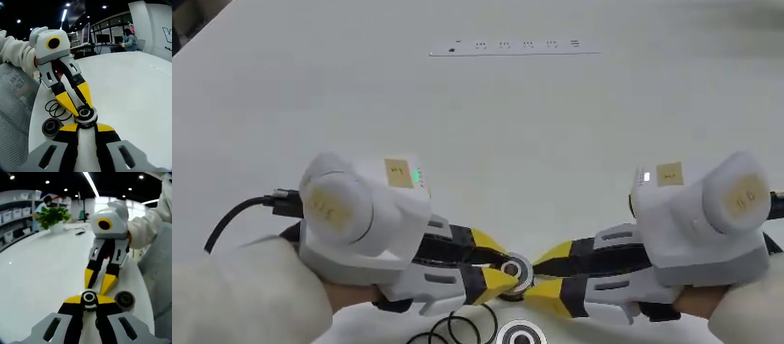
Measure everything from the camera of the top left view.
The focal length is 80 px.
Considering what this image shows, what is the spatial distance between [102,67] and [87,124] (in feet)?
0.99

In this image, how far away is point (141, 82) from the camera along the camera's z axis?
20.2cm

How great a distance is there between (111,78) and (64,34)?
0.20 meters

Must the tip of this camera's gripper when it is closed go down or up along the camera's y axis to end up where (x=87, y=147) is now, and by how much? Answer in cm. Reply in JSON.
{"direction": "down", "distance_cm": 2.7}

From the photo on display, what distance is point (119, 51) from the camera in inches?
75.17

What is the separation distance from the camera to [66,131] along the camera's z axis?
82mm

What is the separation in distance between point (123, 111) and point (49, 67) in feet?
0.57

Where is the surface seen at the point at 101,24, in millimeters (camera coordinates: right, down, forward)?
(951, -3725, 3365)

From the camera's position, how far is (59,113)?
0.507 feet

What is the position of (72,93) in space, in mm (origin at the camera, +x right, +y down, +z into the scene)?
(-37, 21, 212)

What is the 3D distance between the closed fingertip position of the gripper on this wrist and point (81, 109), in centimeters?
2.6

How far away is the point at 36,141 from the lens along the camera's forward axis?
9.2cm

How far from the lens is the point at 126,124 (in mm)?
107

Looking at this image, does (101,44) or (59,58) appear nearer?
(59,58)

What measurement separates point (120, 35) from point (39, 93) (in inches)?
160.66

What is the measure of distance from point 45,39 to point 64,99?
0.11m

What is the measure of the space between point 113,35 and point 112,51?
227.2cm

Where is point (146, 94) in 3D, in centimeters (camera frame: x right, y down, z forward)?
(15.9, 2.2, 15.2)

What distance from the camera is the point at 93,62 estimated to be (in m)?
0.46

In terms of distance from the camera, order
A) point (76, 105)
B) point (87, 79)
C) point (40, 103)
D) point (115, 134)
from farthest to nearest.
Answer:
1. point (87, 79)
2. point (40, 103)
3. point (76, 105)
4. point (115, 134)

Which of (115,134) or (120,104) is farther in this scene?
(120,104)

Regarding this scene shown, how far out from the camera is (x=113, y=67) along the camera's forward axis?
0.33 m

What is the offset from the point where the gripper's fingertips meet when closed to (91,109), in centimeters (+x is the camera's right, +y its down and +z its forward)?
(0.8, -2.4, 0.2)

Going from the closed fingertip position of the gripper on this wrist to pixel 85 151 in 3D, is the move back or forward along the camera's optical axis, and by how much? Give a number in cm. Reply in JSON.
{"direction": "back", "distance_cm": 4.3}

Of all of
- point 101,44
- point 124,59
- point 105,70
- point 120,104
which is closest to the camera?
point 120,104

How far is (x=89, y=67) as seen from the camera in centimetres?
37.5

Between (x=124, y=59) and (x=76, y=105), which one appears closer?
(x=76, y=105)
